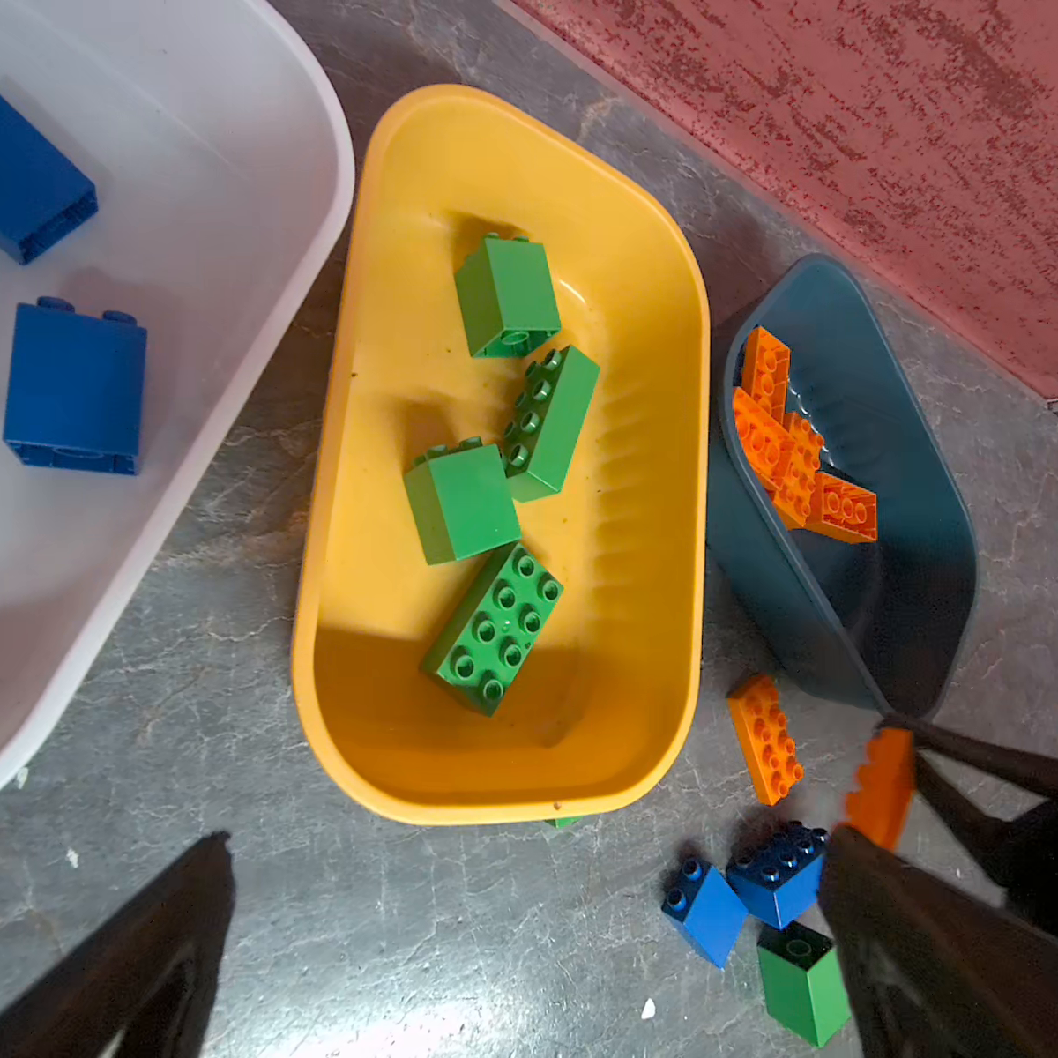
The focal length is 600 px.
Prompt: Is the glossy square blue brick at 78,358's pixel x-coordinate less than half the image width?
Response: Yes

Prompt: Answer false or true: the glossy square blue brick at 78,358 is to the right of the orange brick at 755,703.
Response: False

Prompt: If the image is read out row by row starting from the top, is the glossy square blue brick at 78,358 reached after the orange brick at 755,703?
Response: No

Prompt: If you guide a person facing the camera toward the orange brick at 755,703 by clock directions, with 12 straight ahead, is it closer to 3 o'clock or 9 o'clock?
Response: 9 o'clock

